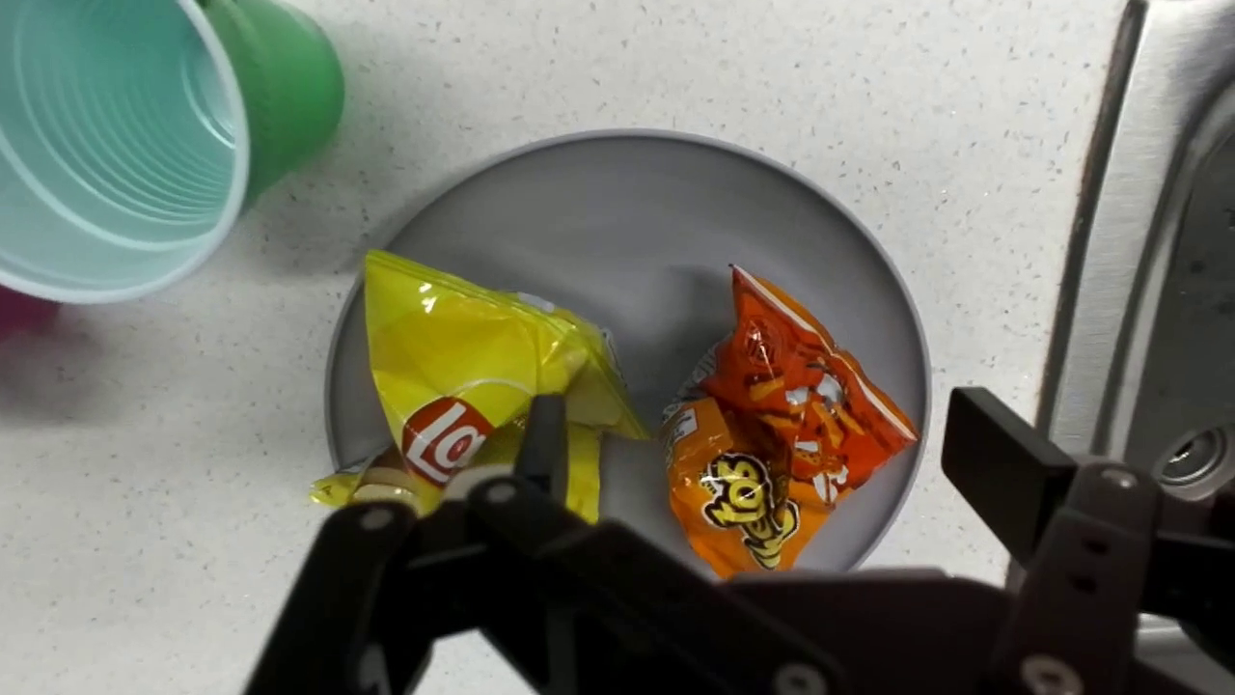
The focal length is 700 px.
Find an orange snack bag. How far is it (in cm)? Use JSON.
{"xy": [782, 425], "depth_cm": 25.4}
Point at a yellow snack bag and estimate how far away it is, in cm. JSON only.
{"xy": [474, 347], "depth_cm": 23.9}
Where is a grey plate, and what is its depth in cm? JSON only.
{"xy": [617, 193], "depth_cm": 28.4}
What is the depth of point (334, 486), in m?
0.294
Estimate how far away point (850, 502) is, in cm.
34.0
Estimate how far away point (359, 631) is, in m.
0.083
